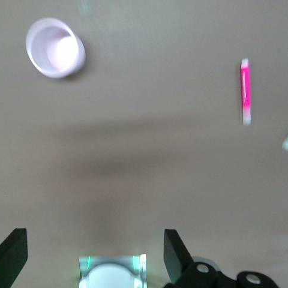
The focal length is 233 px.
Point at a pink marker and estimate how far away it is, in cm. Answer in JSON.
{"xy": [245, 91], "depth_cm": 50.1}
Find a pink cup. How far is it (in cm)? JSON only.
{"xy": [55, 48], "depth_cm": 48.5}
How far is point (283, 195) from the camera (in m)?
0.584
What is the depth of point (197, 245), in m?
0.646
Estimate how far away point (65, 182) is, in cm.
59.4
